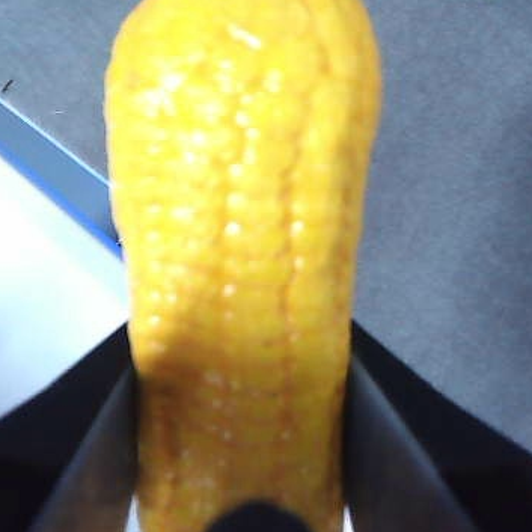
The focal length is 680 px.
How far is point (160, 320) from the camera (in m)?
0.097
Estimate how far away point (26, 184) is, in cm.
36.0
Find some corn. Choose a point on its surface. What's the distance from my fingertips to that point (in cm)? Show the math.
Where the fingertips would meet: pixel (254, 361), depth ≈ 12.3 cm
Corn: pixel (244, 217), depth ≈ 9.0 cm
Forward = object depth - fingertip depth = 9.0 - 12.3 = -3.3 cm
Right of the fingertips ≈ -0.1 cm
Down from the fingertips ≈ -2.7 cm
Distance = √(forward² + right² + down²) = √((-3.3)² + (-0.1)² + (-2.7)²) = 4.3 cm
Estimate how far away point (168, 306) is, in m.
0.096
